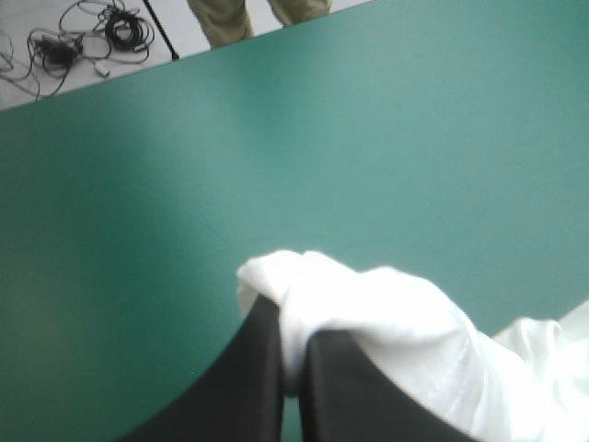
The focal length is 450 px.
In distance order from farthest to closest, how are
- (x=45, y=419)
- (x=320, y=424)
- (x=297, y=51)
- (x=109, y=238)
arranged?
(x=297, y=51) > (x=109, y=238) > (x=45, y=419) > (x=320, y=424)

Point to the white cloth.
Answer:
[368,304]

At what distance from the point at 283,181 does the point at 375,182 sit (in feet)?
0.35

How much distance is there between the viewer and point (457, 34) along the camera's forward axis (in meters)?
0.66

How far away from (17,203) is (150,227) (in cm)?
16.5

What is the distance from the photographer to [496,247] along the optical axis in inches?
18.65

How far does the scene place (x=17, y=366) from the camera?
42.6cm

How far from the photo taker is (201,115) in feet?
1.96

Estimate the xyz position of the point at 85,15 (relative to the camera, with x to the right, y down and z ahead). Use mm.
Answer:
(-902, -805, 2019)

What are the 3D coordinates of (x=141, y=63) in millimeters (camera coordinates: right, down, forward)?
(-598, -539, 1833)

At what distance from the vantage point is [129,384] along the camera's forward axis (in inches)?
16.22

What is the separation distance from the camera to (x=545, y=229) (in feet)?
1.58

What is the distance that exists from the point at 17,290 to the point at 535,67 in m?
0.68

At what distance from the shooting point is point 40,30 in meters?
1.97

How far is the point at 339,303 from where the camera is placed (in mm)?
101

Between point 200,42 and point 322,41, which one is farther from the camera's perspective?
point 200,42

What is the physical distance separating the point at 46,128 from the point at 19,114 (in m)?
0.05

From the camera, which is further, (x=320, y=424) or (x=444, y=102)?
(x=444, y=102)
